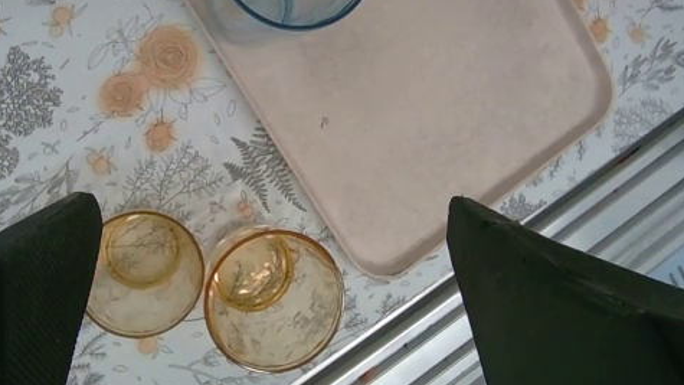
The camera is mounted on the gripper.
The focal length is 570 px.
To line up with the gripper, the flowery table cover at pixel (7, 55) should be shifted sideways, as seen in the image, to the right.
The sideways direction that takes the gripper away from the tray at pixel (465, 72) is left.
